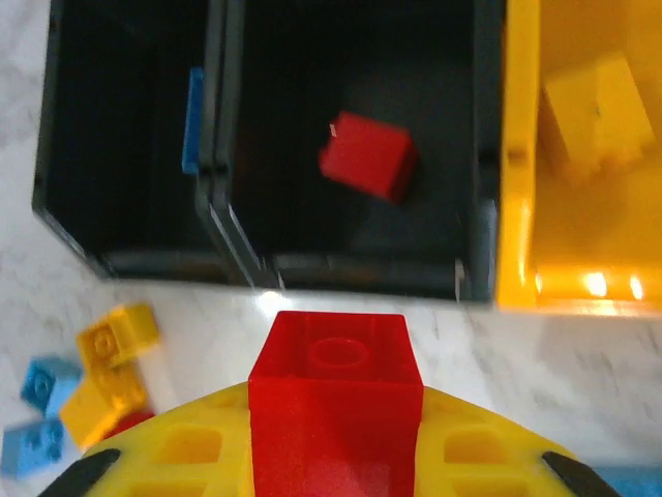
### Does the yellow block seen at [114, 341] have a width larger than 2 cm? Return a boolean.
true

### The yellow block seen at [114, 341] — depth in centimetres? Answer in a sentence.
The estimated depth of the yellow block seen at [114, 341] from the camera is 27.5 cm.

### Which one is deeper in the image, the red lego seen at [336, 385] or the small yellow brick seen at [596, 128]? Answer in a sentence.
Of the small yellow brick seen at [596, 128] and the red lego seen at [336, 385], the one sitting further away is the small yellow brick.

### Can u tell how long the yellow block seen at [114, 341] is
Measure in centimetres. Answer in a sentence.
The overall length of the yellow block seen at [114, 341] works out to 5.5 cm.

